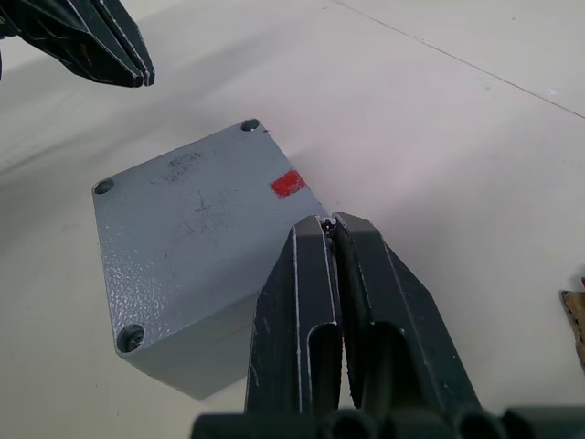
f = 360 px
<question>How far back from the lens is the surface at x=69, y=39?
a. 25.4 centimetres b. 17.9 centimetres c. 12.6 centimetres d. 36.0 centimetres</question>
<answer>c</answer>
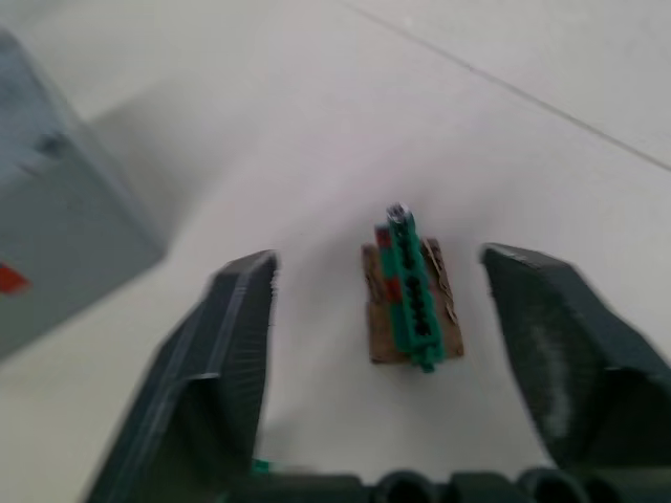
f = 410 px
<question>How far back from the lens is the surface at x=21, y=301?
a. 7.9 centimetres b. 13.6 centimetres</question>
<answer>b</answer>
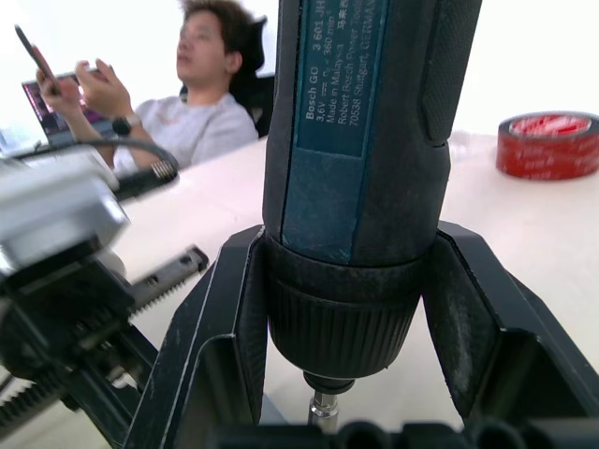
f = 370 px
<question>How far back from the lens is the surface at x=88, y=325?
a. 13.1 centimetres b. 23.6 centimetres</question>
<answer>a</answer>
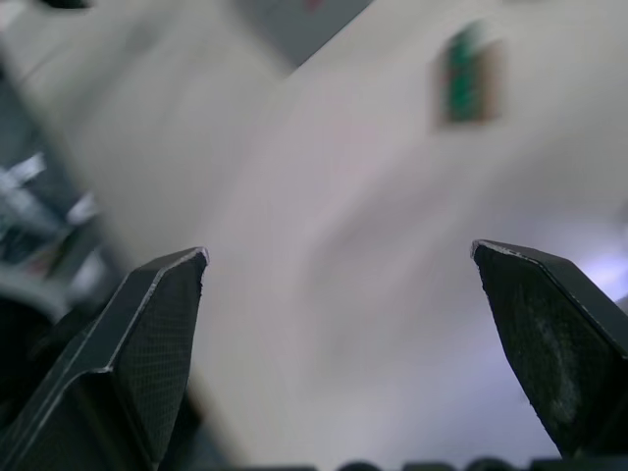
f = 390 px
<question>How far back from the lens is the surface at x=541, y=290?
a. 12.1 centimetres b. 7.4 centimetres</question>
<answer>b</answer>
